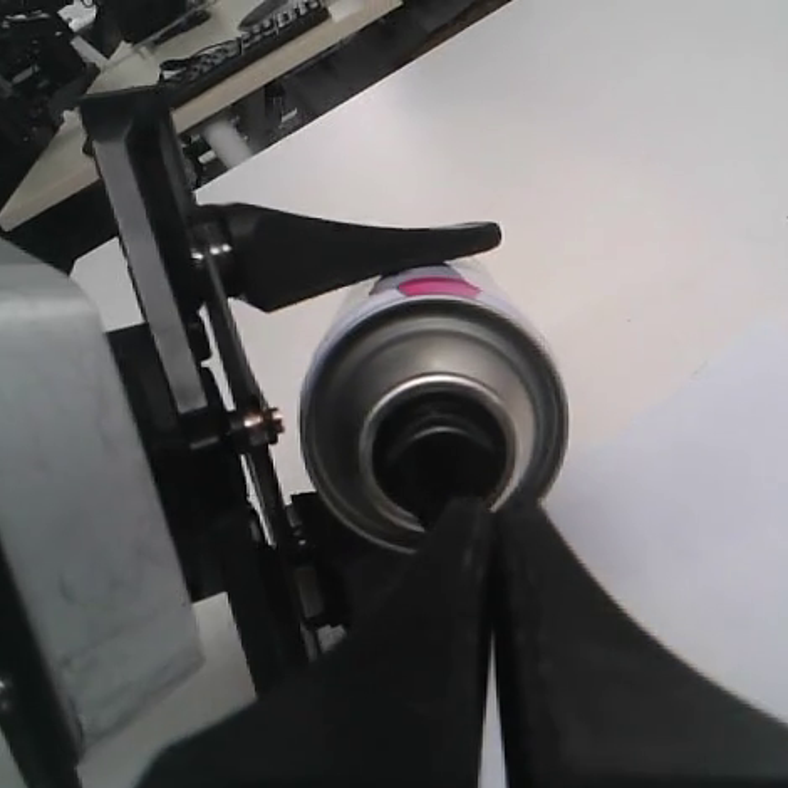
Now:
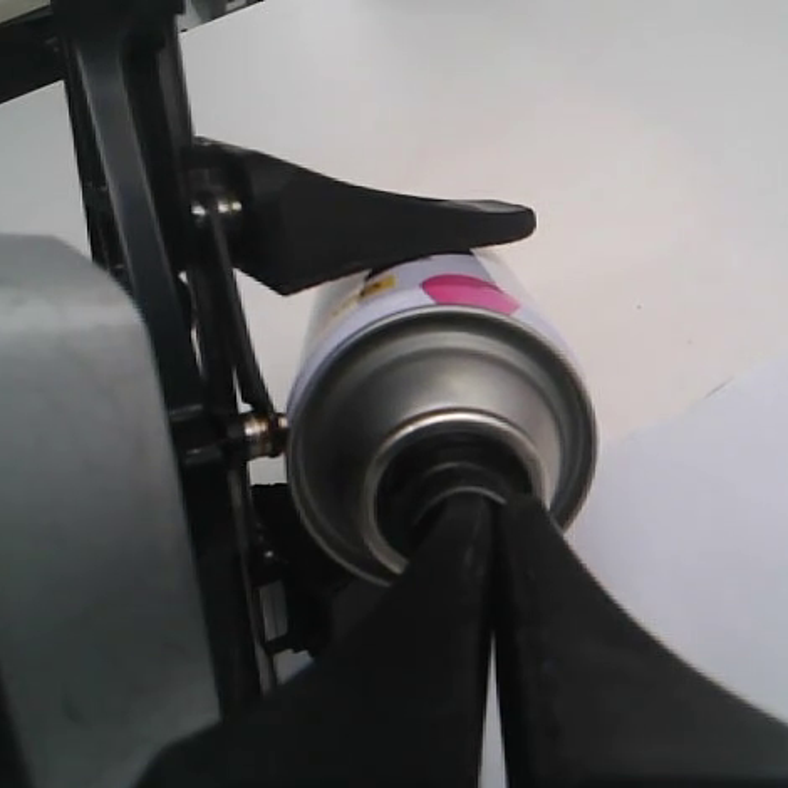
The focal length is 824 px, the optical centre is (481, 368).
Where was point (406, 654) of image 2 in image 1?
on the gripper
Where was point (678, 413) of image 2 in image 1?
[660, 405]
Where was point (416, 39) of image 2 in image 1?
[427, 142]
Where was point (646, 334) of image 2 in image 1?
[632, 347]
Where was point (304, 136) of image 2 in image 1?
hidden
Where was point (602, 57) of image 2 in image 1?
[584, 128]
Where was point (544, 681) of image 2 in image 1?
on the gripper
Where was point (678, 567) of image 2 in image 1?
[664, 526]
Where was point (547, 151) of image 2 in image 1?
[542, 214]
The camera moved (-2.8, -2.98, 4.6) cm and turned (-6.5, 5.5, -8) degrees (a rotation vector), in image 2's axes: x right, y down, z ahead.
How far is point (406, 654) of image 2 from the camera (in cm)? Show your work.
In image 1: it moves with the camera, so can't triangulate
Estimated depth ≈ 7.4 cm
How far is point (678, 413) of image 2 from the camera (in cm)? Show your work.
In image 1: (660, 405)
Lens distortion: small
With the camera's turn undone = (660, 405) rotated by (6.5, -5.5, 8) degrees = (578, 331)
Parallax in x = 578 − 678 = -100 px
Pixels from centre = 578 − 481 = 97 px
Depth = (focal length × move right − pixels from centre × move ahead) / parallax = (824 × (-2.8) − 97 × 4.6) / (-100) = (-2307.2 − 446.2) / (-100) = -2753.4 / (-100) = 27.5 cm
